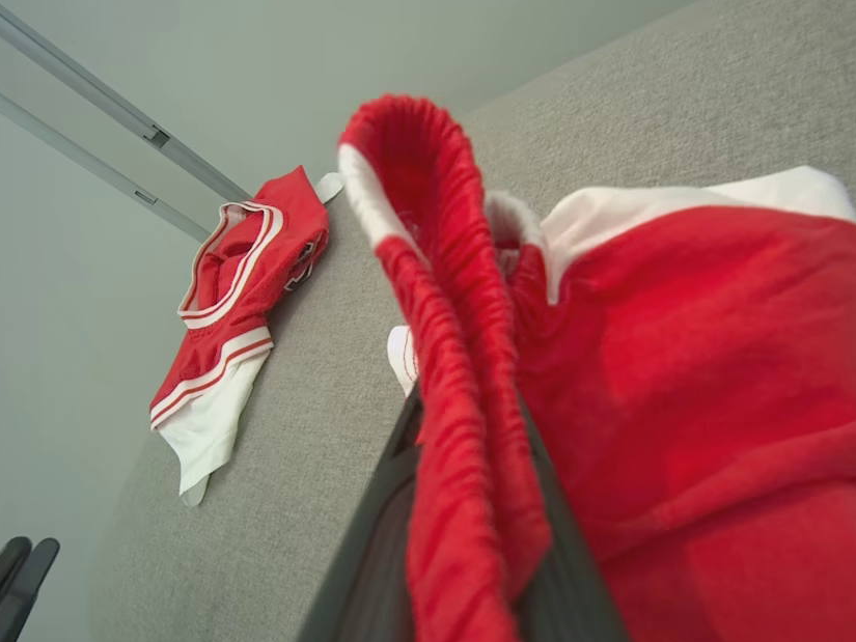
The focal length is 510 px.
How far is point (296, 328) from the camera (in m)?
0.350
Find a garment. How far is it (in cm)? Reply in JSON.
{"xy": [258, 254], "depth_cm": 38.2}
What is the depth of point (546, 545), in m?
0.063
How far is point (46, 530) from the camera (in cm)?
68.4
